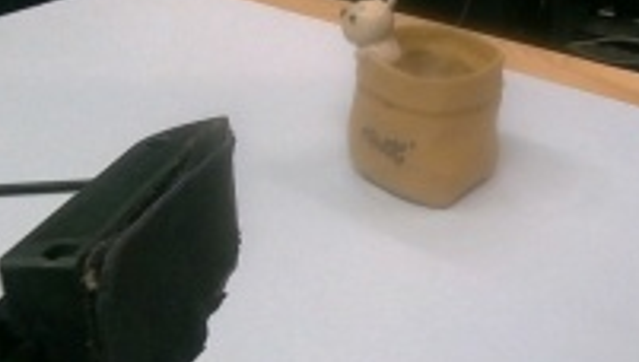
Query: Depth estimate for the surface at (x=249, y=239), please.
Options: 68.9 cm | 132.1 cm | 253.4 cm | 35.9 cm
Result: 35.9 cm
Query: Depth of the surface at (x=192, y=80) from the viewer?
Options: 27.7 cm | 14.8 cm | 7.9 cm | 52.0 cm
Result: 52.0 cm
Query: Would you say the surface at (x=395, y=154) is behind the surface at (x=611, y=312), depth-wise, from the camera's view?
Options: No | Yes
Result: Yes
